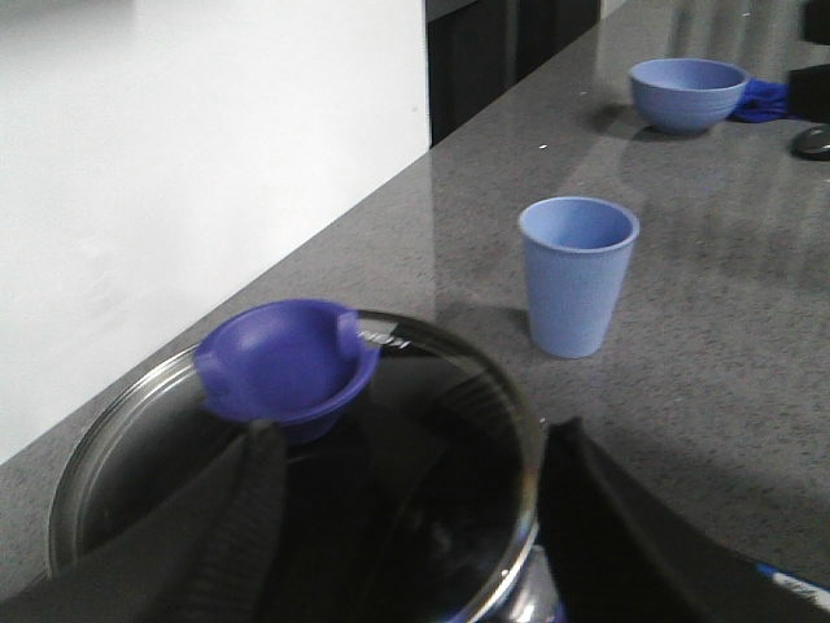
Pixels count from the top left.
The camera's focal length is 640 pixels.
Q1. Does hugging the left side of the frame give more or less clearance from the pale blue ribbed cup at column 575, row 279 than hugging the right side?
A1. more

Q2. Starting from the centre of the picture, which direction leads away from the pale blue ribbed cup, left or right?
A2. left

